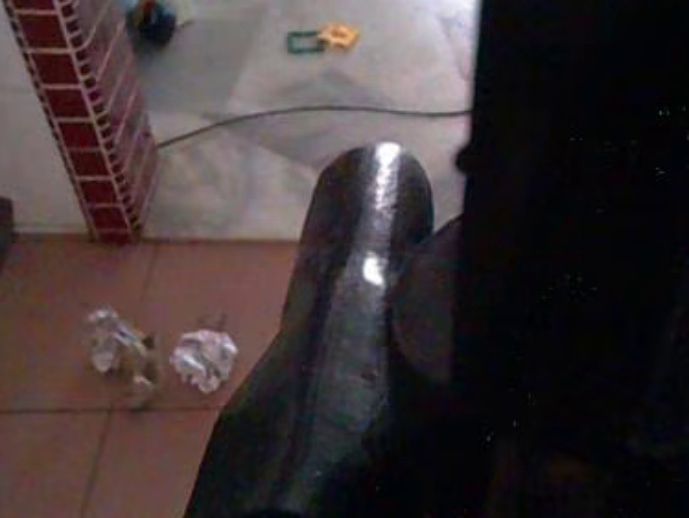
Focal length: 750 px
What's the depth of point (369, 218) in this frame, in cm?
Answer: 8.2 centimeters
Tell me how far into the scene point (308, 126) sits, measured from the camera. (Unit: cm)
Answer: 130.8 centimeters
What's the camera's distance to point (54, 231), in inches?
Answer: 44.8 inches
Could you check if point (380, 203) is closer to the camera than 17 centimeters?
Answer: Yes
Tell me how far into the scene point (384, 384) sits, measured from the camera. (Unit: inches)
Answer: 2.5 inches
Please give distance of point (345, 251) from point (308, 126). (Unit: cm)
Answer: 125.2 centimeters
